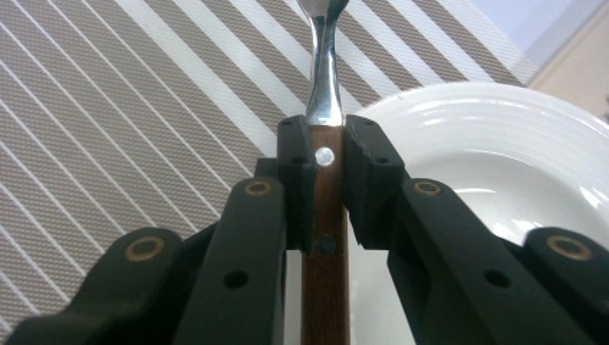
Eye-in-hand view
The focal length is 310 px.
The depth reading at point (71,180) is 156 mm.
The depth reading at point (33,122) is 158 mm.
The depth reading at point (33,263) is 151 mm.
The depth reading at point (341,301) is 98 mm.
